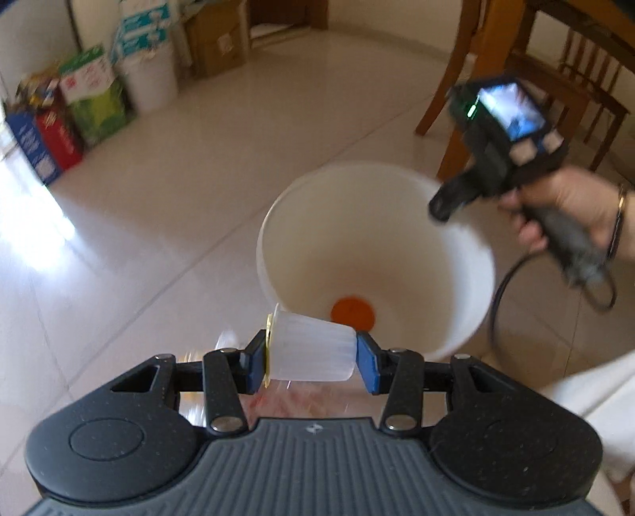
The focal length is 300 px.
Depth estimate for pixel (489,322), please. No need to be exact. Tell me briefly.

About 494 mm.

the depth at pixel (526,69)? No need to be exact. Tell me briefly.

464 mm or so.

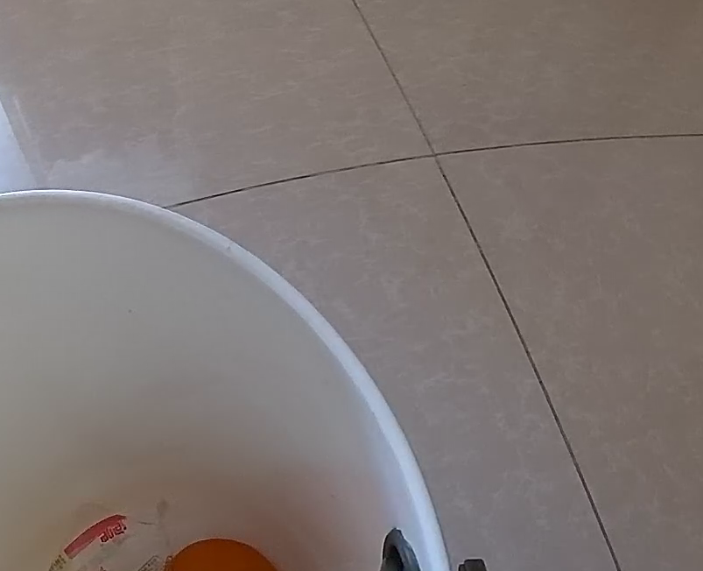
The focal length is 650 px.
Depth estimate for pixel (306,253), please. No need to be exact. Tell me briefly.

About 483 mm.

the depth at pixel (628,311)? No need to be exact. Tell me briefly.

474 mm or so.

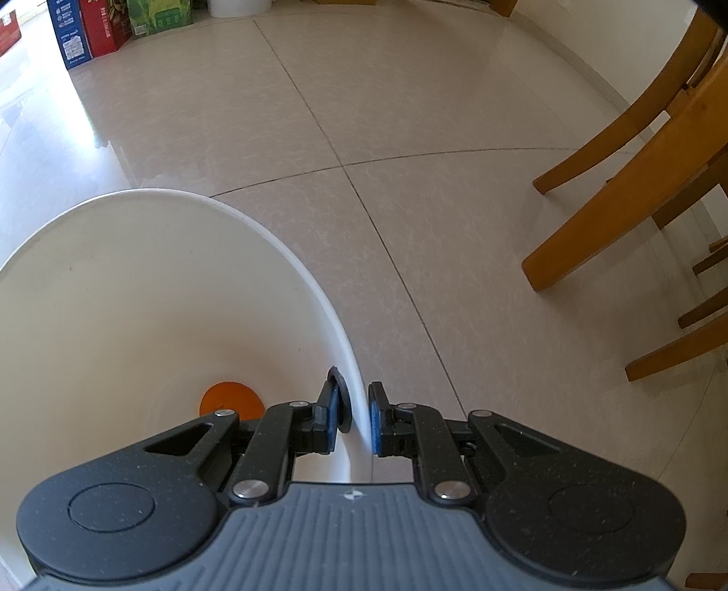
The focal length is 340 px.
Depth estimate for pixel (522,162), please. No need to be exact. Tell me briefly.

About 644 mm.

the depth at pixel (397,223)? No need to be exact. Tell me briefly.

495 mm or so.

